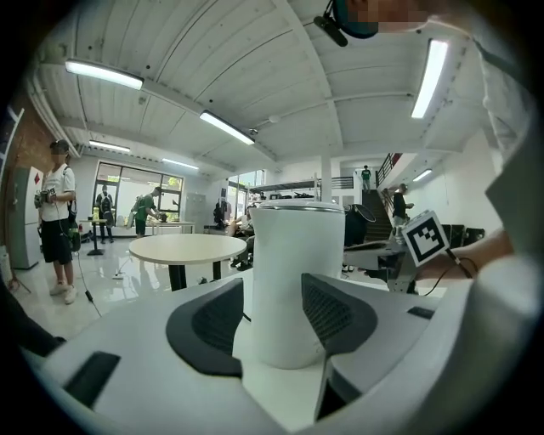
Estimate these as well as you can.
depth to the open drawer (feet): No open drawer in view
